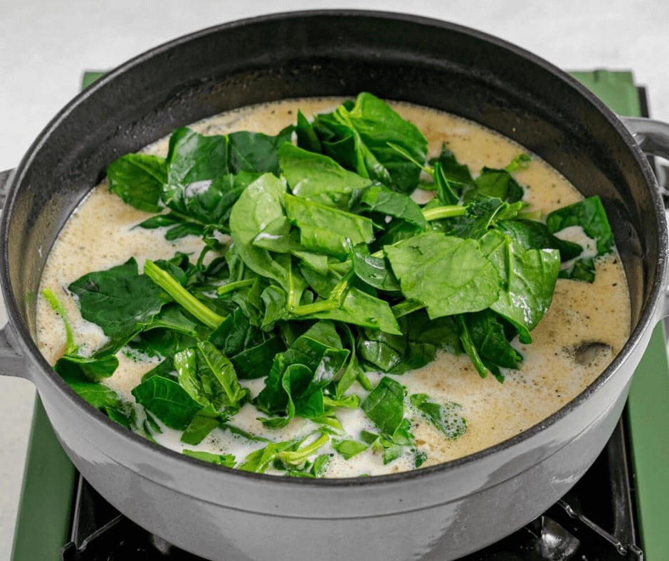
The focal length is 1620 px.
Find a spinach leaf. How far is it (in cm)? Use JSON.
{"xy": [254, 223], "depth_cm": 64.8}
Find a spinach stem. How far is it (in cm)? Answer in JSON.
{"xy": [182, 295], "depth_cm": 64.6}
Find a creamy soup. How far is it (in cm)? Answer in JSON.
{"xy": [439, 381], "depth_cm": 63.5}
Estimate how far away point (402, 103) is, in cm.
76.4
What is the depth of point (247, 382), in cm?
63.3
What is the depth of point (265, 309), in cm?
63.0
